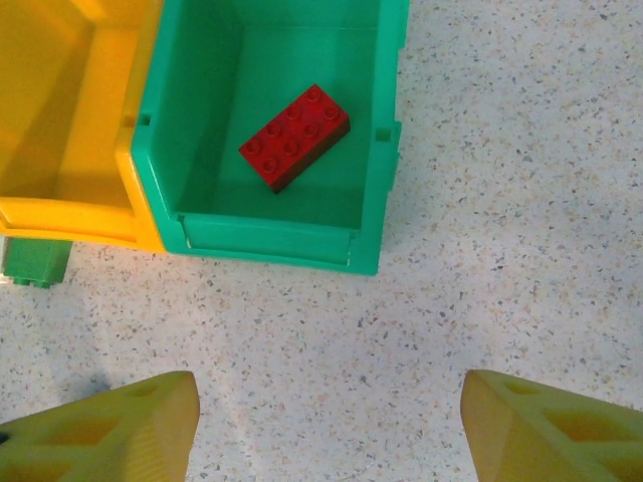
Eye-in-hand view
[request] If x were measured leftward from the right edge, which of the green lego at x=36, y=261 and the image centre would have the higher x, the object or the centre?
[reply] the object
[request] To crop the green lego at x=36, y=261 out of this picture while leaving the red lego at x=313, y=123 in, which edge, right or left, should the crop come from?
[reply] left
